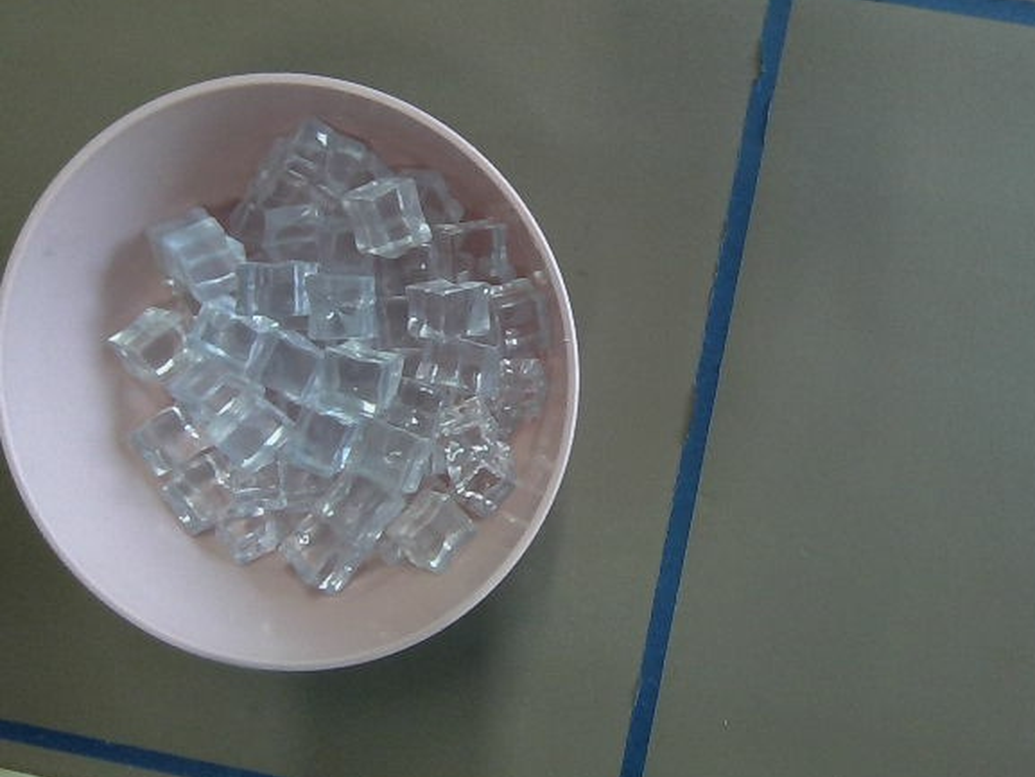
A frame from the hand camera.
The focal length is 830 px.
### For my lab report, what is the width of the ice at (341, 300)? Tell me briefly.
Approximately 2.3 cm.

